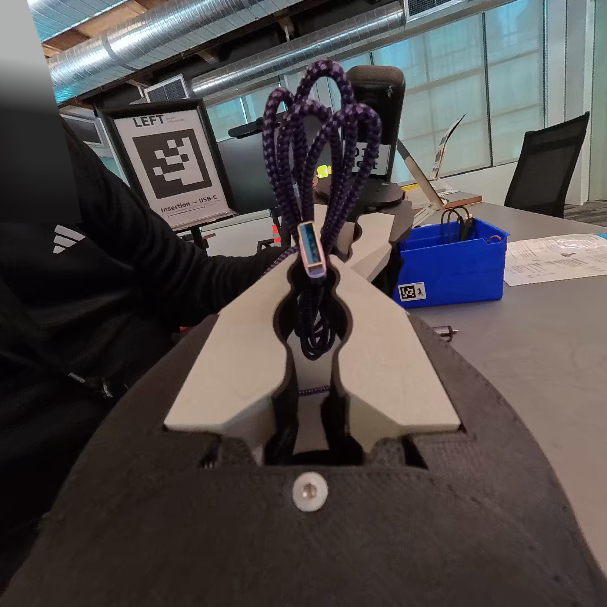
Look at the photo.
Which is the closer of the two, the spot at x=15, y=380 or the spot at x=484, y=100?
spot at x=15, y=380
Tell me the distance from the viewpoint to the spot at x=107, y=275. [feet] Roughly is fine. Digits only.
1
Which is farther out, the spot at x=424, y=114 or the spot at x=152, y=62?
spot at x=424, y=114
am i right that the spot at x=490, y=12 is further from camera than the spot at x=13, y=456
yes
